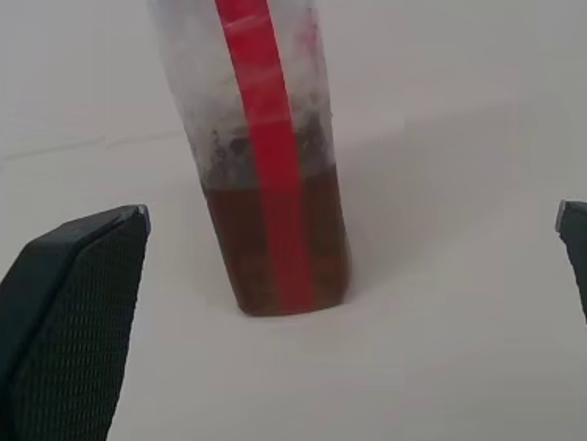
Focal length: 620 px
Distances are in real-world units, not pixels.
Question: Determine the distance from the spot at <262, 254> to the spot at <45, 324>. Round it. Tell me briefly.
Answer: Around 14 cm, point to point.

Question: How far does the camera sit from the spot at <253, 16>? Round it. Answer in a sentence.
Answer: That's 16 cm.

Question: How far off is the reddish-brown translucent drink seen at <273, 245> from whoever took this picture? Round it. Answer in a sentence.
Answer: It's about 20 cm away.

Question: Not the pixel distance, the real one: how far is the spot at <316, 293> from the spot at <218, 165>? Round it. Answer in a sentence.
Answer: I get 6 cm.

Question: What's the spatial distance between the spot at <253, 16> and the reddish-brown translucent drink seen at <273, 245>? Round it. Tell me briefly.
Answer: About 8 cm, straight-line.

